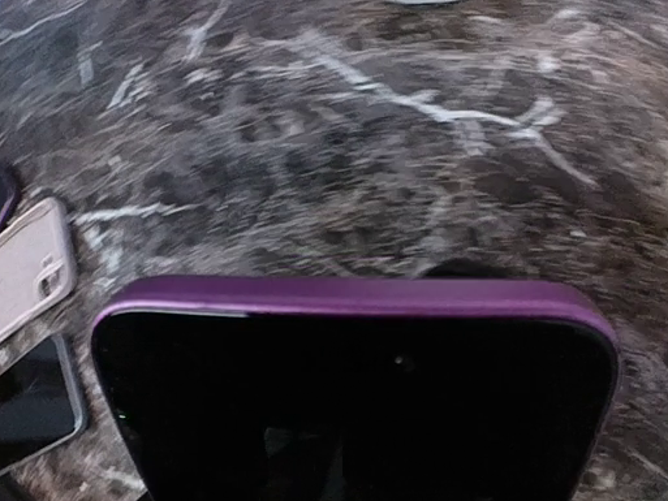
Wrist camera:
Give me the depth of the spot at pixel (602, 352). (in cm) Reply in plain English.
4.7 centimetres or so.
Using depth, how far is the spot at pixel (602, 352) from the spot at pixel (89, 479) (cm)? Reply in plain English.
~30.4 centimetres
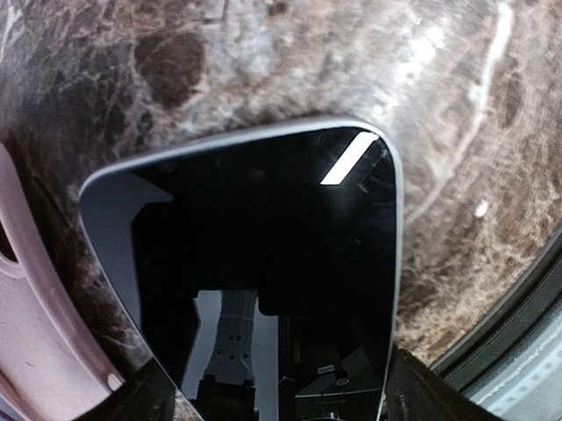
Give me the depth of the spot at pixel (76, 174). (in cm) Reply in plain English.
6.4 centimetres or so.
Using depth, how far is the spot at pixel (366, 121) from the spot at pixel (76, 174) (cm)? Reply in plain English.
~7.1 centimetres
